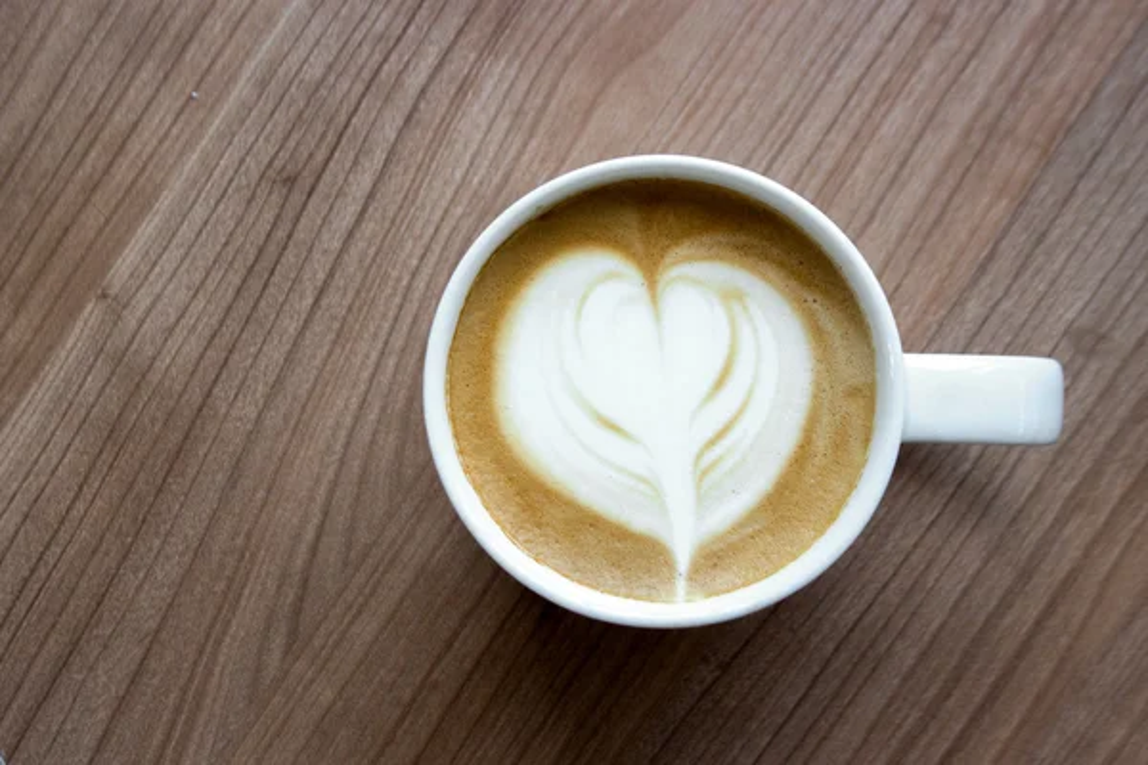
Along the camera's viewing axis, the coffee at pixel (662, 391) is 29 cm out.
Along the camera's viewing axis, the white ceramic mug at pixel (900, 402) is 28 cm out.
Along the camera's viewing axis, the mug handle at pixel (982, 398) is 28 cm out.
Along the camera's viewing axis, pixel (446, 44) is 32 cm out.
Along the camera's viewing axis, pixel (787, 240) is 29 cm out.
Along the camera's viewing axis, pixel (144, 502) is 32 cm out.
